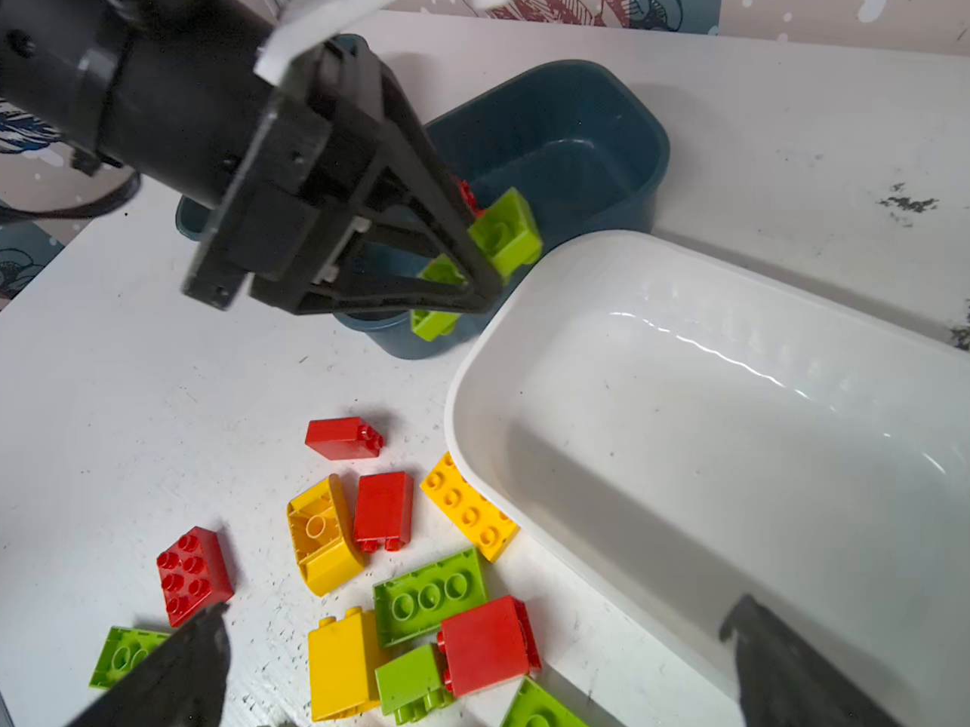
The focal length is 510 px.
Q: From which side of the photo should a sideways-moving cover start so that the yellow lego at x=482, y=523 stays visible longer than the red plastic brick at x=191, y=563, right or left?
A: left
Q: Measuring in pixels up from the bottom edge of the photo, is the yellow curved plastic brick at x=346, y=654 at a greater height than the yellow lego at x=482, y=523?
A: no
